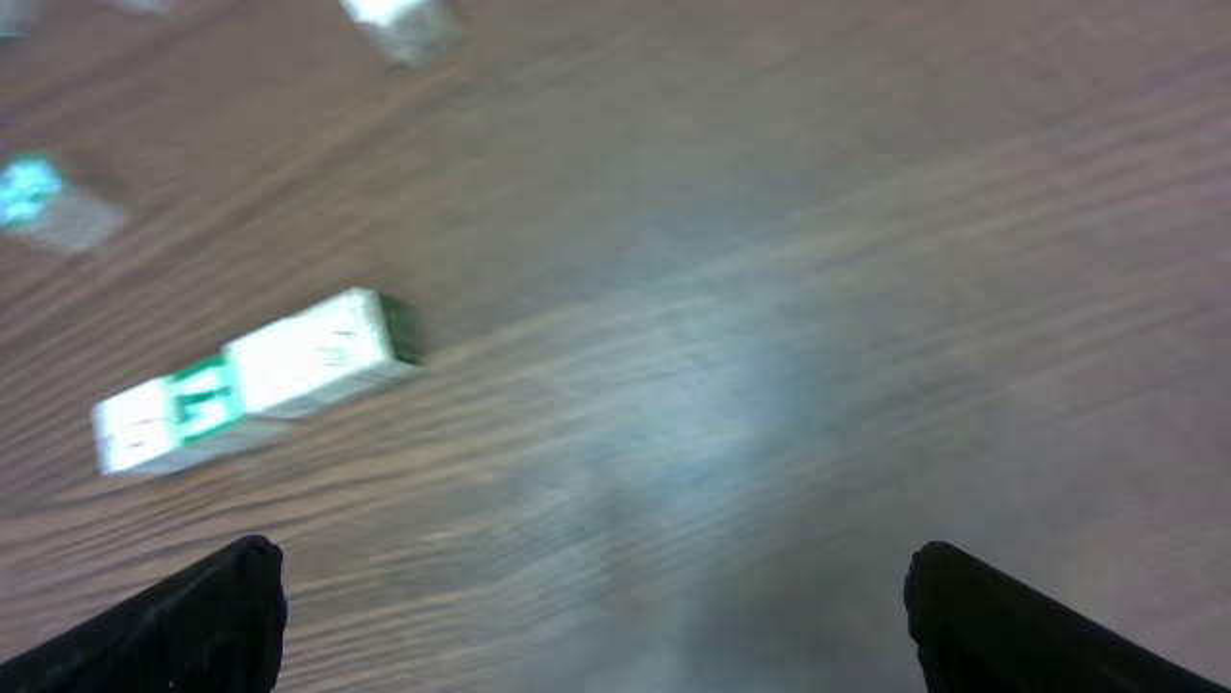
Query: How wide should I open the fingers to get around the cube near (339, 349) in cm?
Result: 3.9
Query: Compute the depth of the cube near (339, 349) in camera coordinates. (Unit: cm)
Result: 22.8
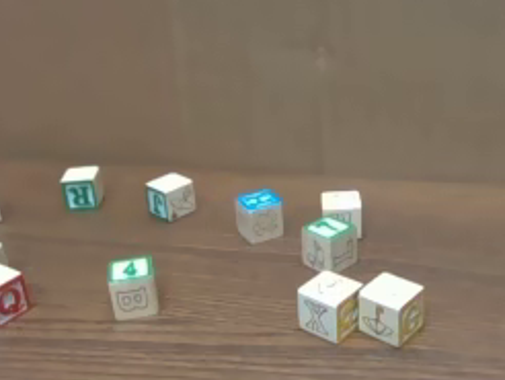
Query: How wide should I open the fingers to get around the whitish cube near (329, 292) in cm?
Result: 3.7
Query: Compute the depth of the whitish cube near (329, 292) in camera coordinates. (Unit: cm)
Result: 40.7
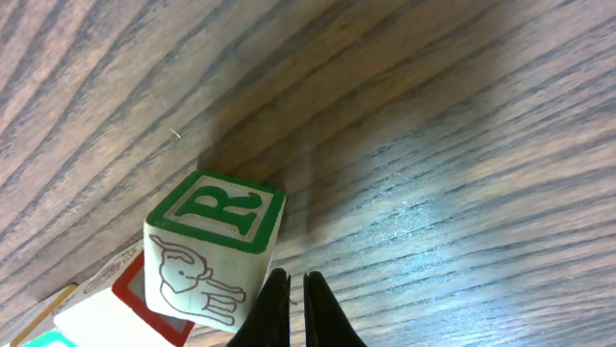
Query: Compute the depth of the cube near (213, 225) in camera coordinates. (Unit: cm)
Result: 7.7
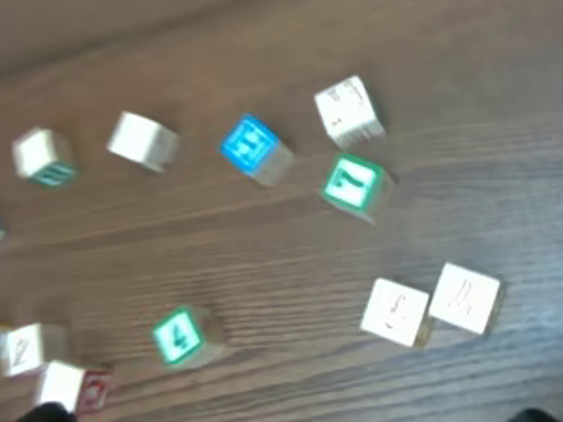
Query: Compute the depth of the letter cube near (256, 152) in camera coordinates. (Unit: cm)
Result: 38.5
